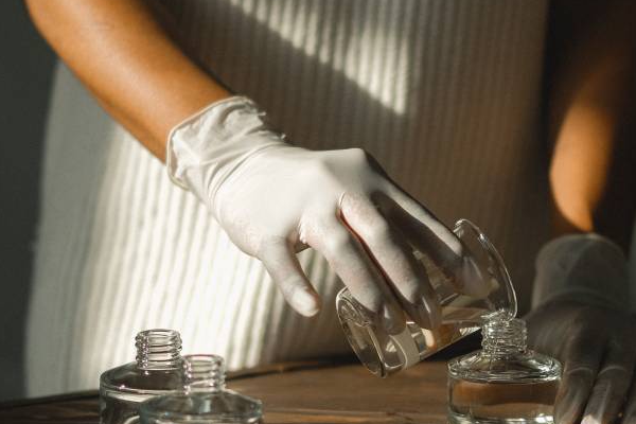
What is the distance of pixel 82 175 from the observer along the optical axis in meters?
1.68

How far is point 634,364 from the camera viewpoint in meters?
1.09

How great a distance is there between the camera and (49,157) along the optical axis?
1820 mm

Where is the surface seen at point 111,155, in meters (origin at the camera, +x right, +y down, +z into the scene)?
(-0.24, -0.07, 1.61)

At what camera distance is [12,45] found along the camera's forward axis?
219cm

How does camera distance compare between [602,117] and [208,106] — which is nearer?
[208,106]

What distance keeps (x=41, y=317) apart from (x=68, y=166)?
19 cm

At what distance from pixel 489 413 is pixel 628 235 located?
0.59 metres

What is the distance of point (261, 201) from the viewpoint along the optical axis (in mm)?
1135

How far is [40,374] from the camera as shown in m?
1.76

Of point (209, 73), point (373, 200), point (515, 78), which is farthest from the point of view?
point (515, 78)

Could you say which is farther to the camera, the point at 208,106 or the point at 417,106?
the point at 417,106

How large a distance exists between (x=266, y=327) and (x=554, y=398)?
21.0 inches

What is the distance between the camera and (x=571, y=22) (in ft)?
5.57

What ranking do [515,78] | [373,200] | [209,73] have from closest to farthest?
1. [373,200]
2. [209,73]
3. [515,78]

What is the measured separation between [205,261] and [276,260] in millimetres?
434

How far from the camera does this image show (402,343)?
109cm

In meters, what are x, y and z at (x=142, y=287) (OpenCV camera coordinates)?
(-0.20, 0.09, 1.58)

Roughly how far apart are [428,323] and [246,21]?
1.85ft

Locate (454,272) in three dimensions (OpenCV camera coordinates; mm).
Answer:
(104, 47, 1066)

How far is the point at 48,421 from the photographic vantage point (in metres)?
1.06

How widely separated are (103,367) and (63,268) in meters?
0.14

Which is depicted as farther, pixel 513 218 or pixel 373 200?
pixel 513 218
